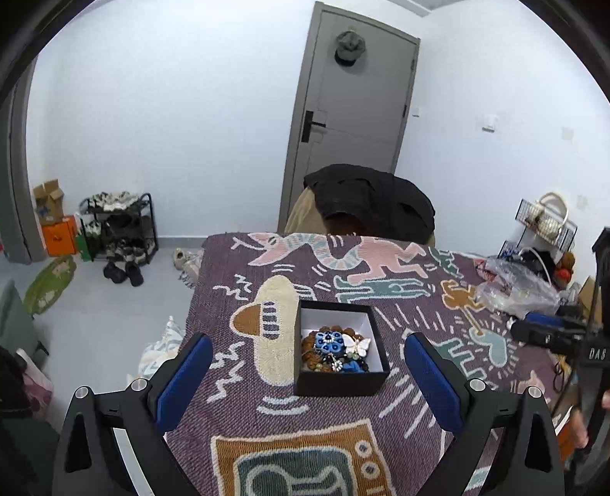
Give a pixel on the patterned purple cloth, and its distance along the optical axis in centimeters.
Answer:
[382, 422], 22.0 centimeters

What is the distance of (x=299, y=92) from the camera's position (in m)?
1.400

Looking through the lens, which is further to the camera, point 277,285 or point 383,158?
point 383,158

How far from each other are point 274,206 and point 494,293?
5.249 ft

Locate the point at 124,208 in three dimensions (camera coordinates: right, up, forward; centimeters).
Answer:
(-127.1, 30.6, 131.0)

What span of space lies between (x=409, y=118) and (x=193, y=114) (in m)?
1.618

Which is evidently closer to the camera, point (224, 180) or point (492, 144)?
point (492, 144)

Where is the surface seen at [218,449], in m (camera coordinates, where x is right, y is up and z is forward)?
(-0.088, -0.198, 0.162)

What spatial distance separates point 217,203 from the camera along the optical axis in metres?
1.708

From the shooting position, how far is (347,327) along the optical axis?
1.094 ft

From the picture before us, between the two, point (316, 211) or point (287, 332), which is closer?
point (287, 332)

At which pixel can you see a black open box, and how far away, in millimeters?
(340, 379), 228 millimeters

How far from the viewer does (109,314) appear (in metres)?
1.064

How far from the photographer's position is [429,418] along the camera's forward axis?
22.2 centimetres

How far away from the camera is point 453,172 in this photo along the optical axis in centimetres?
119.8

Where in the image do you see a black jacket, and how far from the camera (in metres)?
(371,198), 0.778 metres

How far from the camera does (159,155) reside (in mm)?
1406

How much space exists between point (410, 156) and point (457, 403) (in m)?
1.898

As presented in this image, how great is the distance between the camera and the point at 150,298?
1.271 meters

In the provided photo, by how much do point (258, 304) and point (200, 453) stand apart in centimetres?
25.3

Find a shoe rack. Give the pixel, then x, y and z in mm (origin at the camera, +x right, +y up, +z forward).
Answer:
(120, 229), at (-1363, 168, 1366)
